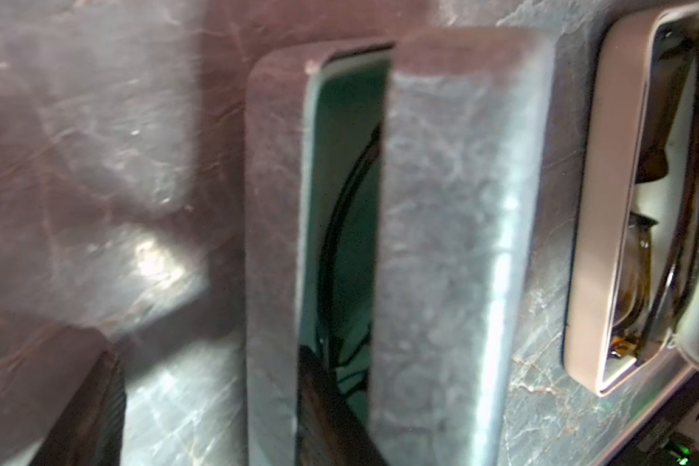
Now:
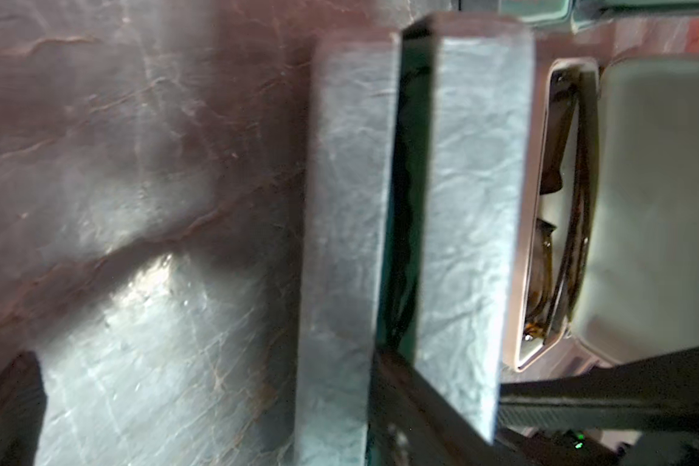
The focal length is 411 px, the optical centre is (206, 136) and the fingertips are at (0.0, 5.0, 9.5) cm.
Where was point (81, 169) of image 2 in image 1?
out of view
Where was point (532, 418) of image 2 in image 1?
out of view
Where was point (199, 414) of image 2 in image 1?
out of view
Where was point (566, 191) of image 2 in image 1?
[675, 177]
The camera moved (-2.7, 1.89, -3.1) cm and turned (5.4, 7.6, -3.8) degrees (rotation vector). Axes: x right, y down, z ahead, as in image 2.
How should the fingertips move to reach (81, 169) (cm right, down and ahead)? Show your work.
Same point in image 1: out of view, so can't triangulate
Depth ~ 10.2 cm
Right of the camera = (x - centre x) * depth / focal length = (81 - 206) * 10.2 / 411 = -3.1 cm
Down from the camera = (y - centre y) * depth / focal length = (169 - 136) * 10.2 / 411 = 0.8 cm
From the fingertips = (right, down, depth) - fingertips = (-3.1, 0.8, 10.2) - (0.0, 5.0, 9.5) = (-3.1, -4.2, 0.7) cm
Between the fingers? no
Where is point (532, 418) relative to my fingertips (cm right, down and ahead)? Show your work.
Same point in image 1: out of view, so can't triangulate
Depth ~ 11.9 cm
Right of the camera ~ 9.5 cm
Down from the camera ~ 7.7 cm
From the fingertips = (right, down, depth) - fingertips = (9.5, 7.7, 11.9) - (0.0, 5.0, 9.5) = (9.5, 2.7, 2.4) cm
Between the fingers? no
